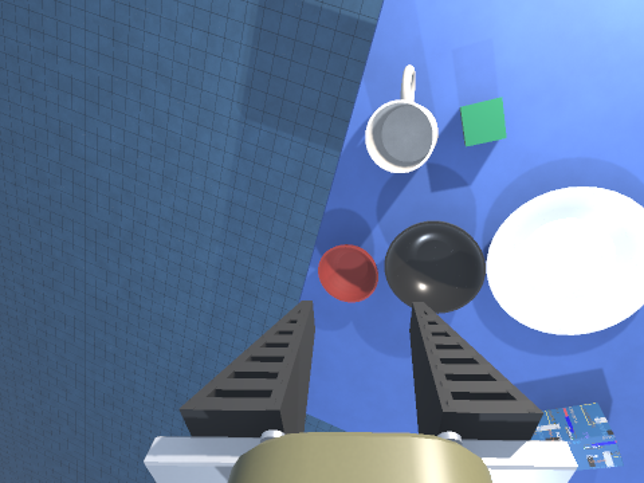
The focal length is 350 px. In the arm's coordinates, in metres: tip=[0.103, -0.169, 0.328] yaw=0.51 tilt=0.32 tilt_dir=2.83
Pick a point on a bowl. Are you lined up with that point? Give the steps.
Bowl: at (435, 266)
Going straight down, the gripper lands at: (426, 170)
Offset right in the picture ≈ 0.022 m
Offset up in the picture ≈ -0.133 m
Picture right, in the arm's axes = (cos(yaw), sin(yaw)) = (cos(0.51), sin(0.51)) = (0.873, 0.488)
Picture up, in the arm's axes = (-sin(yaw), cos(yaw)) = (-0.488, 0.873)
Move = offset right · picture right + offset up · picture up = 0.022 · (0.873, 0.488) + (-0.133) · (-0.488, 0.873) = (0.084, -0.105) m
New position = tip + move = (0.103, -0.169) + (0.084, -0.105) = (0.187, -0.274) m
Distance to move = √(0.084² + (-0.105)²) = 0.134 m
Lined up (within 0.02 m)? 0.134 ≥ 0.02, so no
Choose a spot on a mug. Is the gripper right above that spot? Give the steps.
Mug: at (401, 130)
Going straight down, the gripper lands at: (426, 170)
Offset right in the picture ≈ -0.034 m
Offset up in the picture ≈ 0.050 m
Picture right, in the arm's axes = (cos(yaw), sin(yaw)) = (cos(0.51), sin(0.51)) = (0.873, 0.488)
Picture up, in the arm's axes = (-sin(yaw), cos(yaw)) = (-0.488, 0.873)
Move = offset right · picture right + offset up · picture up = -0.034 · (0.873, 0.488) + 0.050 · (-0.488, 0.873) = (-0.054, 0.027) m
New position = tip + move = (0.103, -0.169) + (-0.054, 0.027) = (0.049, -0.142) m
Distance to move = √((-0.054)² + 0.027²) = 0.060 m
Lined up (within 0.02 m)? 0.060 ≥ 0.02, so no
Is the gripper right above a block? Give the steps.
Block: at (483, 122)
Going straight down, the gripper lands at: (426, 170)
Offset right in the picture ≈ 0.061 m
Offset up in the picture ≈ 0.061 m
Picture right, in the arm's axes = (cos(yaw), sin(yaw)) = (cos(0.51), sin(0.51)) = (0.873, 0.488)
Picture up, in the arm's axes = (-sin(yaw), cos(yaw)) = (-0.488, 0.873)
Move = offset right · picture right + offset up · picture up = 0.061 · (0.873, 0.488) + 0.061 · (-0.488, 0.873) = (0.023, 0.083) m
New position = tip + move = (0.103, -0.169) + (0.023, 0.083) = (0.126, -0.086) m
Distance to move = √(0.023² + 0.083²) = 0.086 m
Lined up (within 0.02 m)? 0.086 ≥ 0.02, so no
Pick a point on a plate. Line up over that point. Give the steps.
Plate: at (576, 260)
Going straight down, the gripper lands at: (426, 170)
Offset right in the picture ≈ 0.199 m
Offset up in the picture ≈ -0.107 m
Picture right, in the arm's axes = (cos(yaw), sin(yaw)) = (cos(0.51), sin(0.51)) = (0.873, 0.488)
Picture up, in the arm's axes = (-sin(yaw), cos(yaw)) = (-0.488, 0.873)
Move = offset right · picture right + offset up · picture up = 0.199 · (0.873, 0.488) + (-0.107) · (-0.488, 0.873) = (0.226, 0.004) m
New position = tip + move = (0.103, -0.169) + (0.226, 0.004) = (0.329, -0.165) m
Distance to move = √(0.226² + 0.004²) = 0.226 m
Already lined up (within 0.02 m)? 0.226 ≥ 0.02, so no
